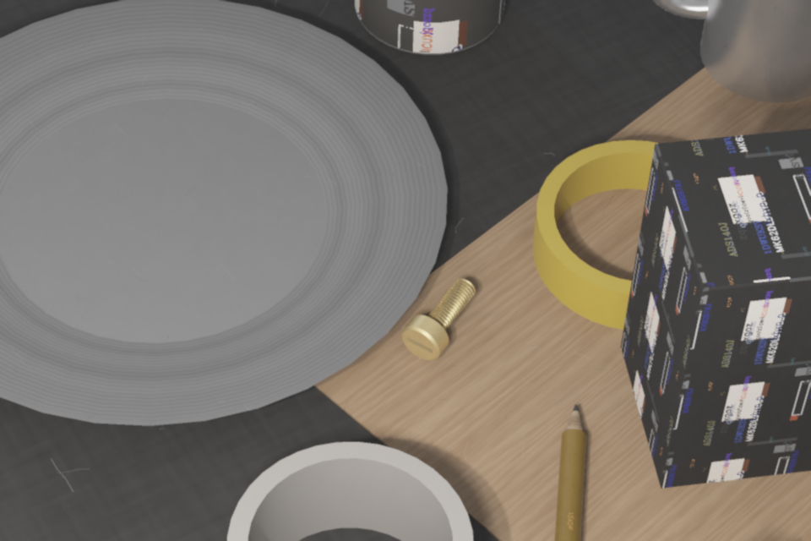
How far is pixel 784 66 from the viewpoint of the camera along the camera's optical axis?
967 millimetres

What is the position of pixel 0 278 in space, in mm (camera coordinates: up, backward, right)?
(-3, -895, -175)

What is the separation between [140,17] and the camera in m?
0.99

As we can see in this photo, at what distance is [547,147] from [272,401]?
205 millimetres

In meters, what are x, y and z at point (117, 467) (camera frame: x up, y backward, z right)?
(-0.080, -0.841, -0.117)

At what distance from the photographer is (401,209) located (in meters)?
0.92

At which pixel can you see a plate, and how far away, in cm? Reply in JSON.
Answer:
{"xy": [201, 210], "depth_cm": 92.6}

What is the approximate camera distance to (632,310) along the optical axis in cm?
85.7

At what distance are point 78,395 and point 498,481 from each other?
175 mm

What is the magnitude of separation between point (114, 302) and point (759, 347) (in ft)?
0.93

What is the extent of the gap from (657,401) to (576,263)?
0.08 m

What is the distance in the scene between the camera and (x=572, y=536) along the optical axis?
81.2 cm

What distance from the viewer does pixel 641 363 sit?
0.85 m

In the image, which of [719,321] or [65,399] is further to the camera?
[65,399]

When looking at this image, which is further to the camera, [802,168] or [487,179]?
[487,179]

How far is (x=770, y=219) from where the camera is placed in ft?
2.51

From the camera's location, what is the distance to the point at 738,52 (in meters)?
0.97

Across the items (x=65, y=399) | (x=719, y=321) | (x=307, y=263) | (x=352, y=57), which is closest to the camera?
(x=719, y=321)
